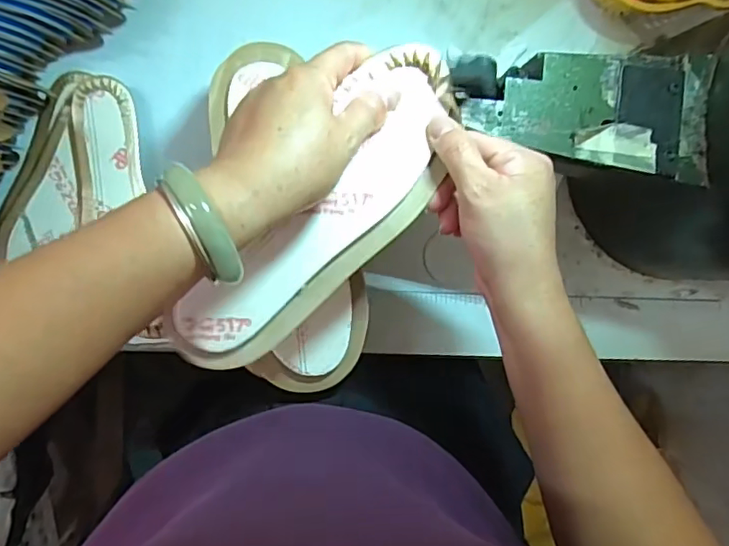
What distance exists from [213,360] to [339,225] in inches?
4.60

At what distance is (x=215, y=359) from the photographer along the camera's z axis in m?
0.354

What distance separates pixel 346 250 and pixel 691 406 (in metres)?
1.053

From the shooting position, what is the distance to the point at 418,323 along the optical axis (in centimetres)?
51.4

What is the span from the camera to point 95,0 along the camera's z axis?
485 millimetres

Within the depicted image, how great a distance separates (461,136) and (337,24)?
0.265m

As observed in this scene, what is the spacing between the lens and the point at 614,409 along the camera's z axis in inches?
12.89

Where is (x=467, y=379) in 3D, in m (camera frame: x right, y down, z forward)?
(0.093, 0.096, 0.502)

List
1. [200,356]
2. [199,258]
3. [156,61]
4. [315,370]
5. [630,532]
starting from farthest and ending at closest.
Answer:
[156,61]
[315,370]
[200,356]
[630,532]
[199,258]

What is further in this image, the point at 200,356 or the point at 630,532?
the point at 200,356

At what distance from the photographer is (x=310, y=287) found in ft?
1.154

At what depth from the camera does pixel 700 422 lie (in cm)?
109.2

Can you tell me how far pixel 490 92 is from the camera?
1.203 feet

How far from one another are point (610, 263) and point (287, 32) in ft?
1.296

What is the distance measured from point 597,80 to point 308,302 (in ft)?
0.796

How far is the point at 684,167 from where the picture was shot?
1.236 feet

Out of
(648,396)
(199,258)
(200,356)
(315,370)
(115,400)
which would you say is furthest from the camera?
(648,396)

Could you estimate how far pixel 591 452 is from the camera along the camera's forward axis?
12.52 inches

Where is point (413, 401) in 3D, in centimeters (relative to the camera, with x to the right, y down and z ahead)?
(4.4, 11.5, 50.3)

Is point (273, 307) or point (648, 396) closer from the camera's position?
point (273, 307)

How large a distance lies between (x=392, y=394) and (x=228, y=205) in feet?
0.937

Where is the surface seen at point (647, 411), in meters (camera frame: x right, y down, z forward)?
(0.646, 0.316, 1.278)
